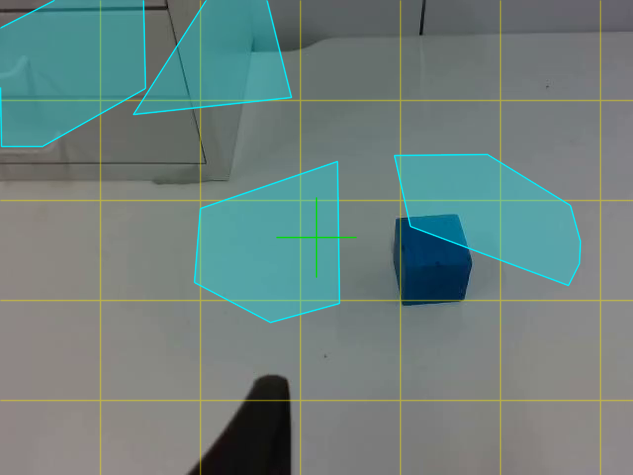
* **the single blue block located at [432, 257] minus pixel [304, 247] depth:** -0.078 m
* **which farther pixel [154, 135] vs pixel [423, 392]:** pixel [154, 135]
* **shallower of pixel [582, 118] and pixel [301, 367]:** pixel [301, 367]
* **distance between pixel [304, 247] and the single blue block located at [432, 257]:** 0.123 m
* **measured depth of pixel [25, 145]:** 0.546 m
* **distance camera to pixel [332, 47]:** 0.701 m
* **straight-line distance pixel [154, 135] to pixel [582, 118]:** 0.411 m
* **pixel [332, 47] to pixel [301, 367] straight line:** 0.415 m
